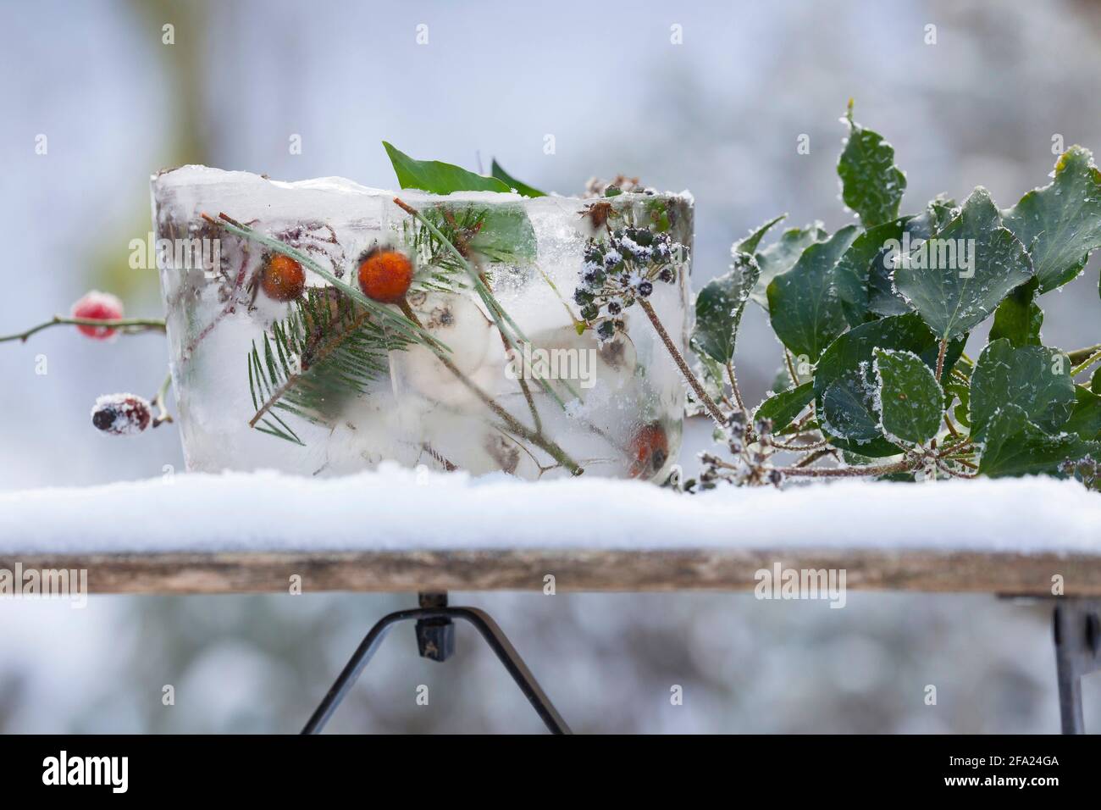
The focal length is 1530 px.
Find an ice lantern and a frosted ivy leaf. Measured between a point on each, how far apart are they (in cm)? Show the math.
Ice lantern: at (425, 347), depth ~ 55.1 cm
Frosted ivy leaf: at (971, 282), depth ~ 54.6 cm
Offset across the image ~ 19.6 cm
Depth offset = 55.1 - 54.6 = 0.5 cm
Distance = sqrt(offset across the image**2 + depth offset**2) = sqrt(19.6**2 + 0.5**2) = 19.6 cm
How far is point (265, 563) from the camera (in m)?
0.455
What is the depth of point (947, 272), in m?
0.546
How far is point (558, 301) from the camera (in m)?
0.563
